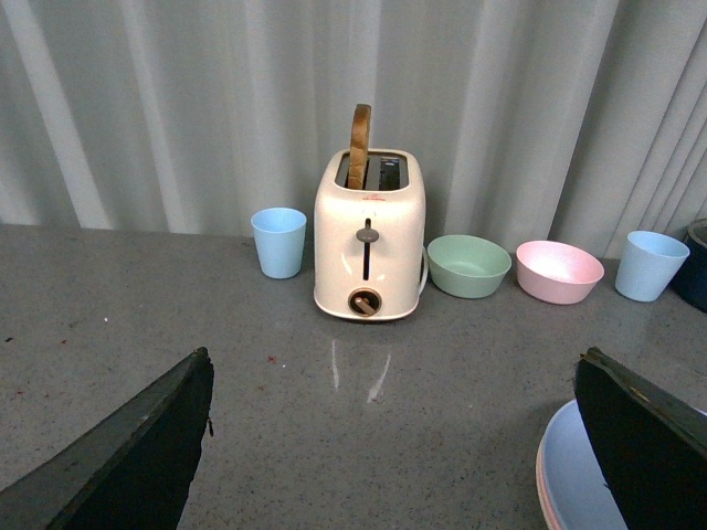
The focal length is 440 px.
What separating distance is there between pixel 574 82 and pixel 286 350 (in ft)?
1.64

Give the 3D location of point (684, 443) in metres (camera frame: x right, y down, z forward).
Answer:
(0.054, 0.028, 0.071)

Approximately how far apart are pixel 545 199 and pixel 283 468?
532 mm

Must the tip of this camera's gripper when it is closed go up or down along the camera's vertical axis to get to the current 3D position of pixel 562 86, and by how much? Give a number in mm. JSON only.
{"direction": "up", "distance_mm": 265}

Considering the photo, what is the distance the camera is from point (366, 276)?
1.663 ft

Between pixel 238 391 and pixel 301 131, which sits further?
pixel 301 131

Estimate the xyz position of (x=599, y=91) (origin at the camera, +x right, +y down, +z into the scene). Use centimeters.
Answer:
(34.5, -25.3, 61.2)

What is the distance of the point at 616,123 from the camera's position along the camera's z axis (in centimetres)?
61.0

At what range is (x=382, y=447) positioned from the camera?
406mm

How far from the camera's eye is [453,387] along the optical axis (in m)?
0.48

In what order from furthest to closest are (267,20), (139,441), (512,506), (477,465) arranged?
(267,20) → (477,465) → (512,506) → (139,441)

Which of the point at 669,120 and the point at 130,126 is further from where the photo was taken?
the point at 130,126

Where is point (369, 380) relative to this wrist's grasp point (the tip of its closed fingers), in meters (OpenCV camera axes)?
(0.009, 0.097, 0.378)

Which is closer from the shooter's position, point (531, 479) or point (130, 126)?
point (531, 479)

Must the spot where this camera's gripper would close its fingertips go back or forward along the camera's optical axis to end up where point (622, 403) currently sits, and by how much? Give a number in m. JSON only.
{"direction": "back", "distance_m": 0.018}

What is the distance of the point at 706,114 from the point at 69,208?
1.00m

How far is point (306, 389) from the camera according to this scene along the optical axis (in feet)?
1.52

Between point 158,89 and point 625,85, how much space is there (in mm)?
642

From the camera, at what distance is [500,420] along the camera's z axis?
43.8 centimetres

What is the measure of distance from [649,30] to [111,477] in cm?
71.1

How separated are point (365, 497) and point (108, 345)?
346 mm

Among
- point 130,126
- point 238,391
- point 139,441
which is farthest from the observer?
point 130,126

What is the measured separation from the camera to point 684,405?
0.08 m

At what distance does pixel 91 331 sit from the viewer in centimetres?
53.3

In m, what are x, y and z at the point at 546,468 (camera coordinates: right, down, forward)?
(0.158, 0.161, 0.356)

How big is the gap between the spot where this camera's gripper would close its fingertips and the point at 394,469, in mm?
325

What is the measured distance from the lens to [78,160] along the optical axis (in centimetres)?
68.7
